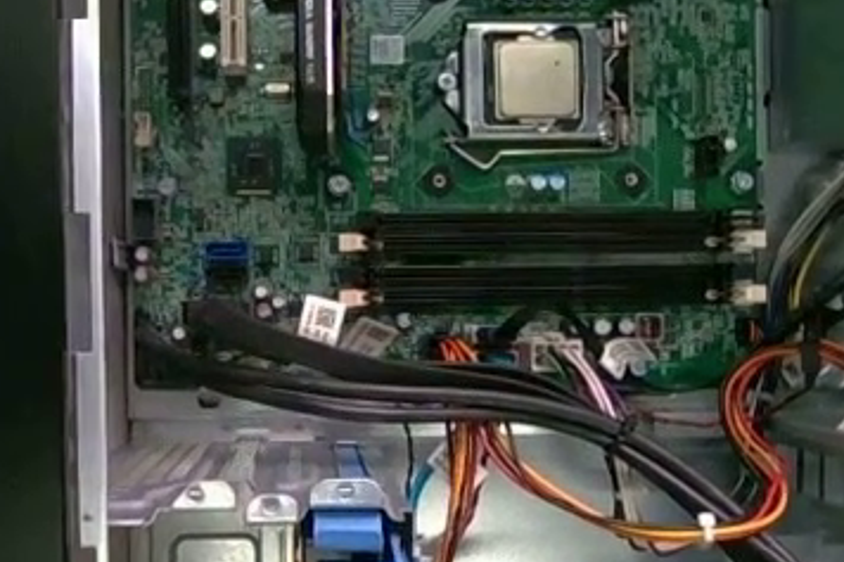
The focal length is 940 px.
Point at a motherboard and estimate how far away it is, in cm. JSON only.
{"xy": [446, 1], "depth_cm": 36.4}
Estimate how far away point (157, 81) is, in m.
0.36
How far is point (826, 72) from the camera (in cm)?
33.2
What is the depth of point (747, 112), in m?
0.37
